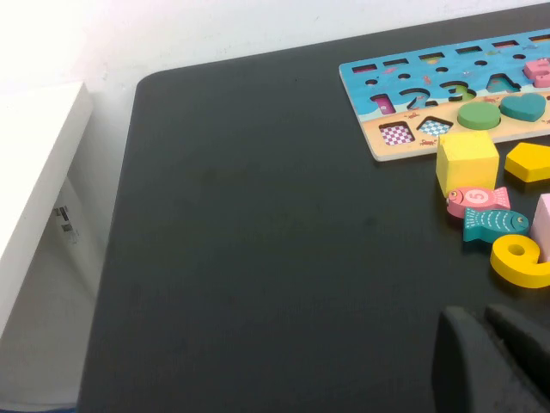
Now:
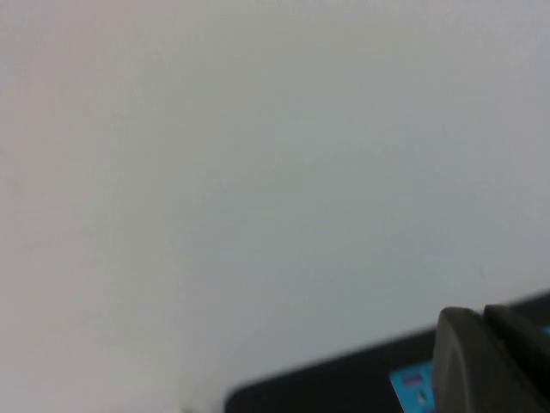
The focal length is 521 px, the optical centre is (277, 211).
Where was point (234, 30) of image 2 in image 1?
out of view
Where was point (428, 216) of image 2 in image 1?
out of view
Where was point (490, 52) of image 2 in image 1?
out of view
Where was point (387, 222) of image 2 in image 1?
out of view
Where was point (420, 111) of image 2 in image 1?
out of view
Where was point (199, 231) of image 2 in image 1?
out of view
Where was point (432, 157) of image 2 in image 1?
out of view
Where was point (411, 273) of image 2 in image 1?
out of view
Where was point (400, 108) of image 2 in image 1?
out of view
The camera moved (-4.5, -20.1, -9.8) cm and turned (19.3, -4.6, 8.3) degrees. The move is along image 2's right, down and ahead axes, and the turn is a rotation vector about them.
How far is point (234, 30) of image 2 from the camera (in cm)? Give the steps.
Same point in image 1: out of view, so can't triangulate
Depth ≈ 59.0 cm
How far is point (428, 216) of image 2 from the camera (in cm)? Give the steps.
Same point in image 1: out of view, so can't triangulate
Depth ≈ 72.6 cm
